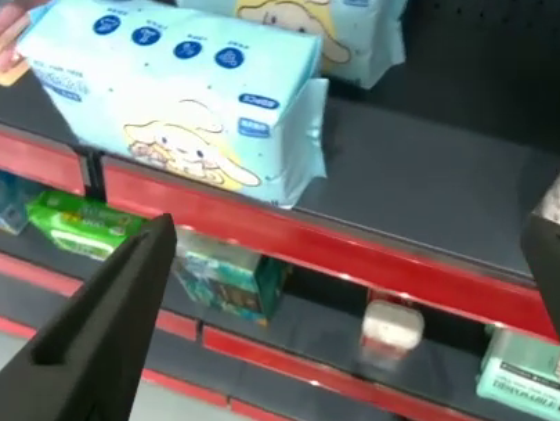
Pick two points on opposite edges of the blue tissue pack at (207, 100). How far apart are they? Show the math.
True size ~ 20.7 cm
Edges: (27, 60), (321, 126)
Size in pixels = sqrt((321 - 27)**2 + (126 - 60)**2) = 301 px
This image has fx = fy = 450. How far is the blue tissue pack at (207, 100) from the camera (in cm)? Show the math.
Distance from the camera = focal length * true size / size in pixels = 450 * 20.7 / 301 = 30.9 cm
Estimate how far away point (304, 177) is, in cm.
35.7
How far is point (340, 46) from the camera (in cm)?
38.5
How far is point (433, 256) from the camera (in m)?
0.340
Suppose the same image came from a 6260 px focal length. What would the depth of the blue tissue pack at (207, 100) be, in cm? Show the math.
Distance from the camera = focal length * true size / size in pixels = 6260 * 20.7 / 301 = 430.5 cm
